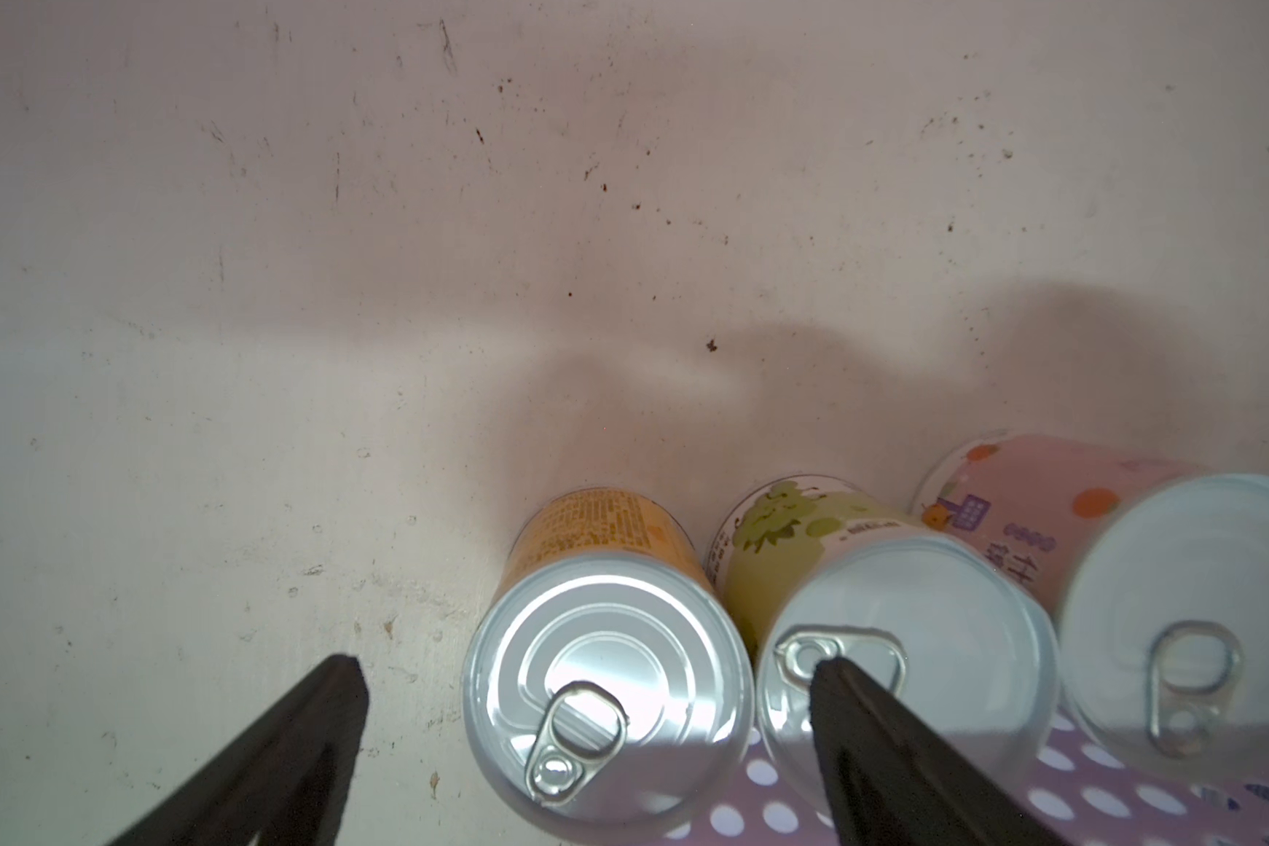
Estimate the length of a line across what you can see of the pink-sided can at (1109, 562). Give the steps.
True span ≈ 6.7 cm
Endpoints: (1080, 722), (1129, 454)
Apparent span = √((1129 - 1080)² + (722 - 454)²) = 272 px
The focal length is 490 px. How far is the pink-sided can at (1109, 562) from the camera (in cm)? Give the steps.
Depth = focal length · true span / apparent span = 490 · 6.7 / 272 = 12.1 cm
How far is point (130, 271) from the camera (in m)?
0.18
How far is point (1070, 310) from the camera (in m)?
0.17
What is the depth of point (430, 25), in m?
0.17
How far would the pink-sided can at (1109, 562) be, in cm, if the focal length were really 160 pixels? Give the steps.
Depth = focal length · true span / apparent span = 160 · 6.7 / 272 = 3.9 cm
